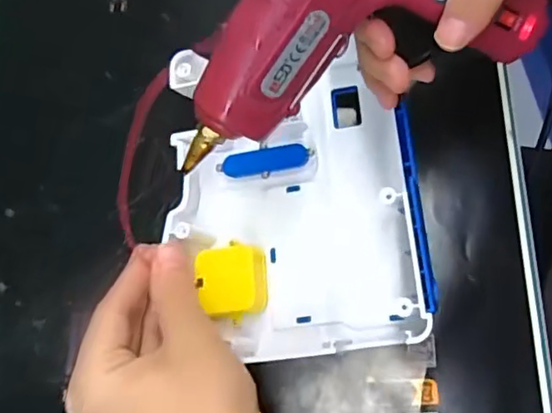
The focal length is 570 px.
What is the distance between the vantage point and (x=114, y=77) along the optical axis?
40.3 cm

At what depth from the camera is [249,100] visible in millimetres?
232

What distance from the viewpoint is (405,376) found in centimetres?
34.3

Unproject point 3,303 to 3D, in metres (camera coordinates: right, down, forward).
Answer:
(-0.157, 0.054, 0.373)

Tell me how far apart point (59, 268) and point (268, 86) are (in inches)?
8.26

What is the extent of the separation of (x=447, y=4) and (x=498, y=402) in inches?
9.17

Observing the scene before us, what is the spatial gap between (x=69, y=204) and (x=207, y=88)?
18.2 cm

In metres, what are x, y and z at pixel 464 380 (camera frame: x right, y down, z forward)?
(0.113, 0.101, 0.343)

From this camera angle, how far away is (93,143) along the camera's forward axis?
396 mm

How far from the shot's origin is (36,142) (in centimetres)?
39.6

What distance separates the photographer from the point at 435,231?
0.360 m

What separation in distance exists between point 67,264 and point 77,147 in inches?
3.01

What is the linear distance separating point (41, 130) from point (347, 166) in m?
0.205

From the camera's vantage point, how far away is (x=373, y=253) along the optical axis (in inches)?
13.53

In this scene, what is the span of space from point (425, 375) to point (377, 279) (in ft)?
0.204

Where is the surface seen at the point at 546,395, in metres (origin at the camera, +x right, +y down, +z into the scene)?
(0.161, 0.111, 0.341)

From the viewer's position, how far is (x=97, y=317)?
295mm

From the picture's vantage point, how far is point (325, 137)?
361 mm
